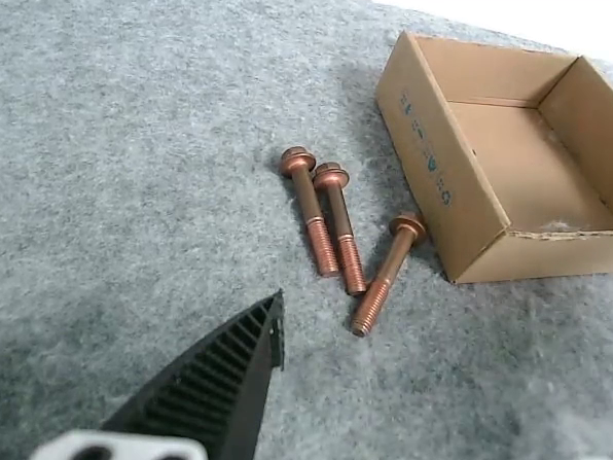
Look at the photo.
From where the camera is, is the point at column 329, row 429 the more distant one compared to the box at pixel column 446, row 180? no
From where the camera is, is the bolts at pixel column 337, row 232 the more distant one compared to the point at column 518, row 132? no
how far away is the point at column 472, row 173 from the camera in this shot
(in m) Estimated at 0.227 m.
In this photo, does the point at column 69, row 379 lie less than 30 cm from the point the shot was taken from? yes
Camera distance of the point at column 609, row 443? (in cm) I'd estimate 21.3 cm.
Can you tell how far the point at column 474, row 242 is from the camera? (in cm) Roughly 22.6 cm.
